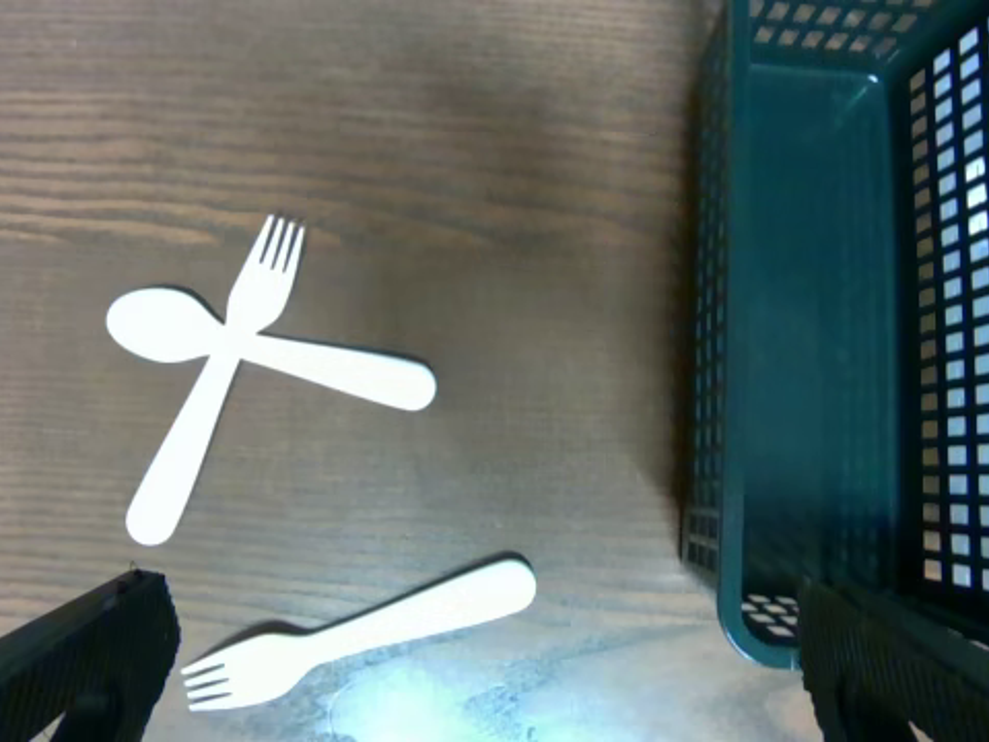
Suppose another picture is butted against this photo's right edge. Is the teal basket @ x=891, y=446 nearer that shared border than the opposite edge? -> Yes.
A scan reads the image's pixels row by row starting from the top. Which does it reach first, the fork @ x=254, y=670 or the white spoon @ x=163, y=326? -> The white spoon.
